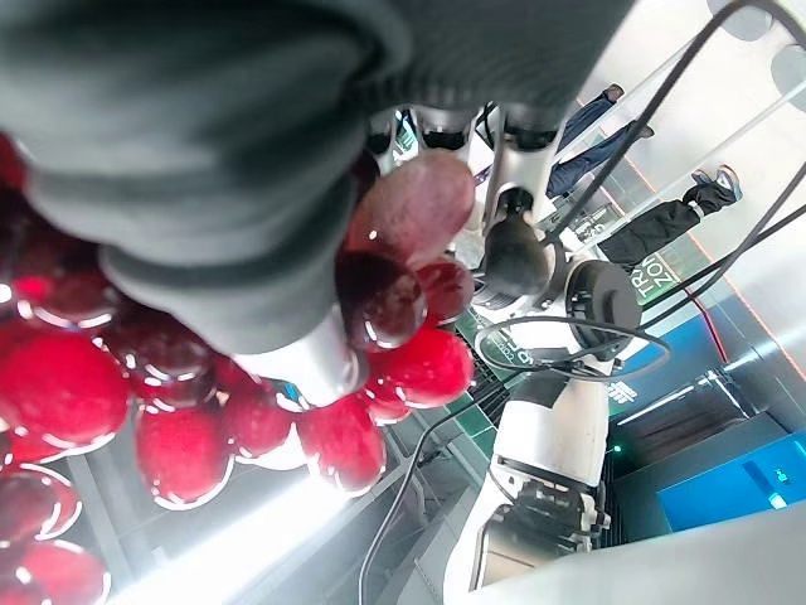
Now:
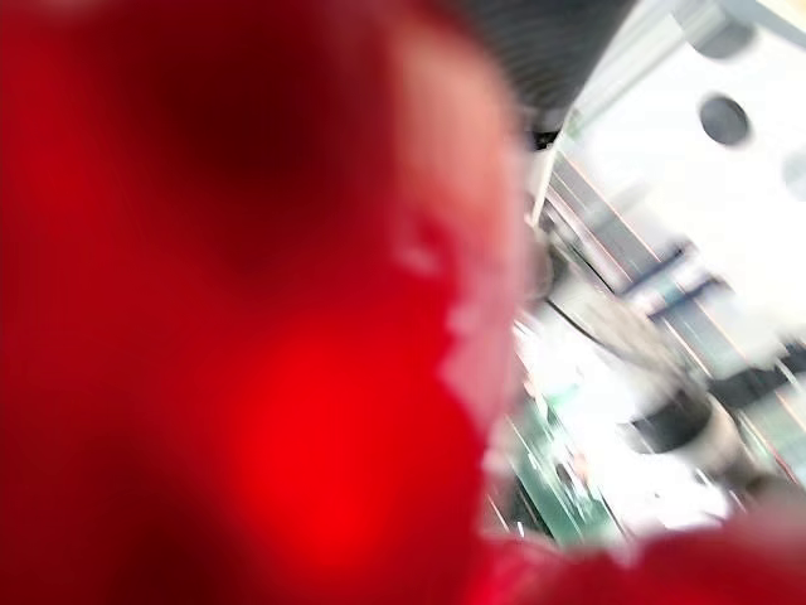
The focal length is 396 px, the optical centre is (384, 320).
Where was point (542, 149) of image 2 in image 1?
on the gripper
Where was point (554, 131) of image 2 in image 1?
on the gripper
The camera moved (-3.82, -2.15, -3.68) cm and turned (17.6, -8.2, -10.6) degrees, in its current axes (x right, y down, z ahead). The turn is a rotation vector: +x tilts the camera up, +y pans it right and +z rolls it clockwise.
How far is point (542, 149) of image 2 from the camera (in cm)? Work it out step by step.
In image 1: it moves with the camera, so can't triangulate
Depth by eye ~ 13.0 cm
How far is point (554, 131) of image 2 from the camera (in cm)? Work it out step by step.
In image 1: it moves with the camera, so can't triangulate
Depth by eye ~ 11.7 cm
